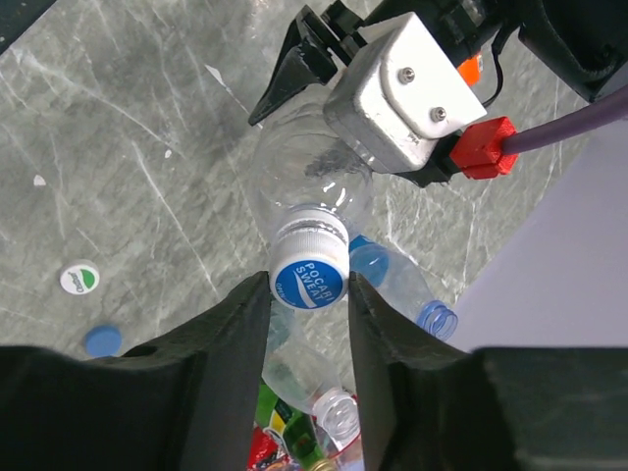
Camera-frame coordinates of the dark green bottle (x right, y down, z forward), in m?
[-0.037, 0.208, 0.418]
